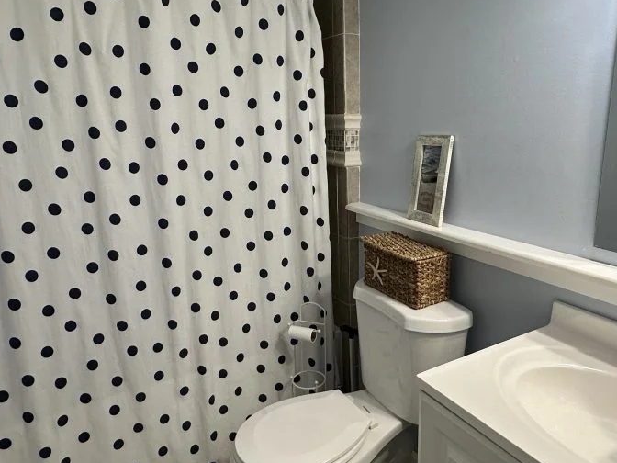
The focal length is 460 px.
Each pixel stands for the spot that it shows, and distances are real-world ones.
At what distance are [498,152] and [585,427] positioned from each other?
74 centimetres

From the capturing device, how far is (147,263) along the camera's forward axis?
1689 millimetres

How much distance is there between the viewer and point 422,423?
41.2 inches

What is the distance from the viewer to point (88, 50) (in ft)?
4.90

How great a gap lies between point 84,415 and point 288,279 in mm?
880

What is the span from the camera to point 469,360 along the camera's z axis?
107cm

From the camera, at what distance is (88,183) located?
5.15 ft

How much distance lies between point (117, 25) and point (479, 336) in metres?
1.53

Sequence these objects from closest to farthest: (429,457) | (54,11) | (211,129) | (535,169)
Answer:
1. (429,457)
2. (535,169)
3. (54,11)
4. (211,129)

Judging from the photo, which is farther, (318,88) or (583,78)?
(318,88)

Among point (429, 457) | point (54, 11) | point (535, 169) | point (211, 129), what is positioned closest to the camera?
point (429, 457)

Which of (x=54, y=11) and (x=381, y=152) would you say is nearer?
(x=54, y=11)

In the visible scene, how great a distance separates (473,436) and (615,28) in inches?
37.4

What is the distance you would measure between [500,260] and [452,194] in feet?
0.96

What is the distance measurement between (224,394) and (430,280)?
1014 mm

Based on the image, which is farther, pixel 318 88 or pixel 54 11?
pixel 318 88

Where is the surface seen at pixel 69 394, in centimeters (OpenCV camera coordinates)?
(-82, 56, 166)

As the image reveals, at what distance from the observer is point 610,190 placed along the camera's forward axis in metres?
1.06

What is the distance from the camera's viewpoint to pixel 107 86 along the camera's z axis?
5.05ft

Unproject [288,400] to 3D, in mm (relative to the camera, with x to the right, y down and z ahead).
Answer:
(-62, 579, 1600)

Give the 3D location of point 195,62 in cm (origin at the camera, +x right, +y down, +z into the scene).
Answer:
(-39, -59, 164)

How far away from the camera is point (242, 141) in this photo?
1763 millimetres

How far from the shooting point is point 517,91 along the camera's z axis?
48.6 inches
